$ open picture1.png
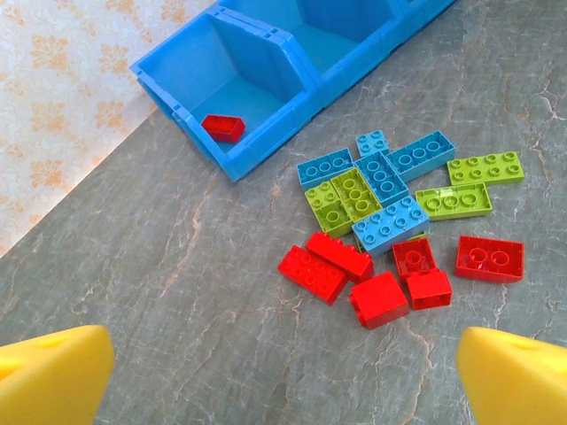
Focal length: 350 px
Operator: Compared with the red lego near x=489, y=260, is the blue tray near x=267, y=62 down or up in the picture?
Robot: Up.
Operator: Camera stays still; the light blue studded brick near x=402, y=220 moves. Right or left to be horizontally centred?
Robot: Left.
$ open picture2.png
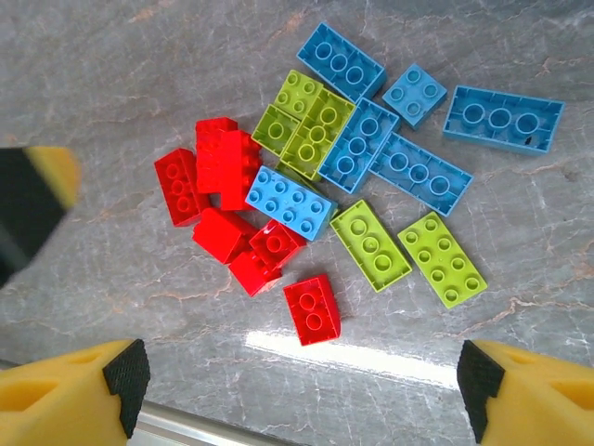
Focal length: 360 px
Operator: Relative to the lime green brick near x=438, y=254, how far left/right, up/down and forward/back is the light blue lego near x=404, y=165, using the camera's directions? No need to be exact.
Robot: 23 mm left, then 64 mm up, then 1 mm forward.
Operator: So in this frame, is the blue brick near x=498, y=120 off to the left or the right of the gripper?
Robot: Right.
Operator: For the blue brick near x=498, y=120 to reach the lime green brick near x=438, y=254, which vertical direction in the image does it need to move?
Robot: Down.
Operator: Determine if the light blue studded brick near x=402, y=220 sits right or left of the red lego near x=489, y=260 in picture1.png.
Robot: Left.
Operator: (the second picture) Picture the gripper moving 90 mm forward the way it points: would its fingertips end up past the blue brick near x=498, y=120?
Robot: No.
